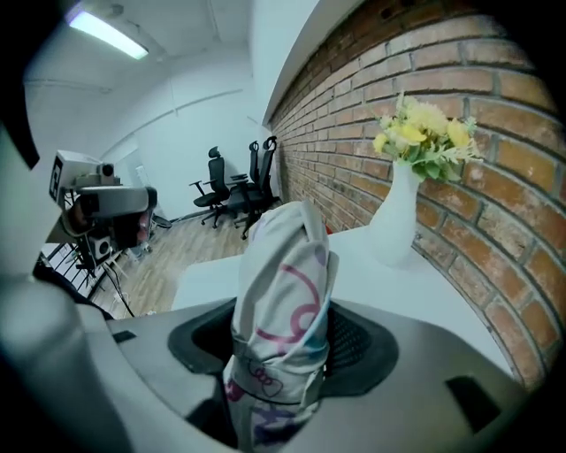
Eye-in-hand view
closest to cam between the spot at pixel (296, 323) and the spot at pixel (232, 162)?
The spot at pixel (296, 323).
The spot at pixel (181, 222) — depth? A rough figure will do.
2336 millimeters.
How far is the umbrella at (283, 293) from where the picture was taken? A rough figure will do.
85 millimeters.
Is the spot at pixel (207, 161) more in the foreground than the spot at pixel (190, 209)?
Yes.
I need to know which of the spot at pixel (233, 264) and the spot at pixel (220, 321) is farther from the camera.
The spot at pixel (233, 264).
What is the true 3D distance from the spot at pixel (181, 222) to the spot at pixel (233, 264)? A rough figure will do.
2801 millimeters.
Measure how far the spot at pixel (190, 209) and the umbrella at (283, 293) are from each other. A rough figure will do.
2964 millimeters.
